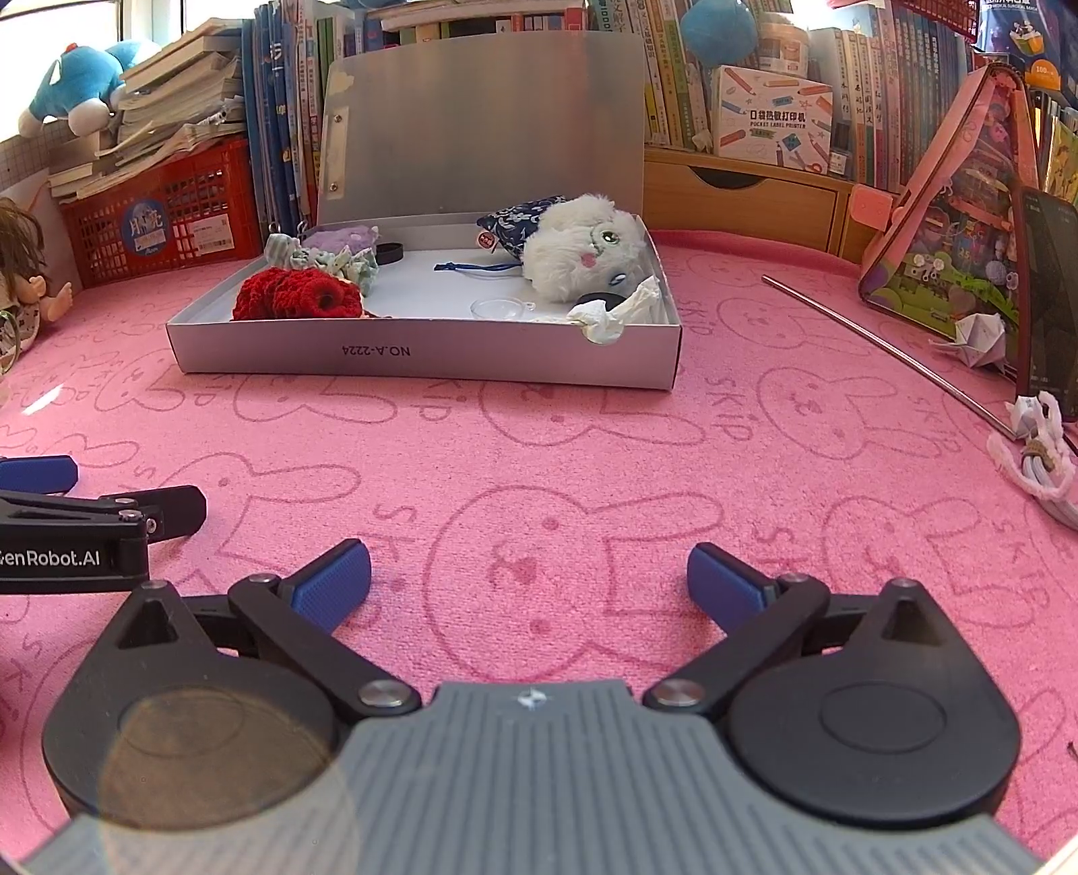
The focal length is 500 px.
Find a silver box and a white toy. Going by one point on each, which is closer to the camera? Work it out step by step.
Silver box: at (439, 134), depth ≈ 40.1 cm
White toy: at (585, 244), depth ≈ 29.8 cm
Compare the depths: 29.8 < 40.1
Closer: white toy
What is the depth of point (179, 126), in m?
0.357
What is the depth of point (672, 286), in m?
0.352
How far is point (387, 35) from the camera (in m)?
0.375
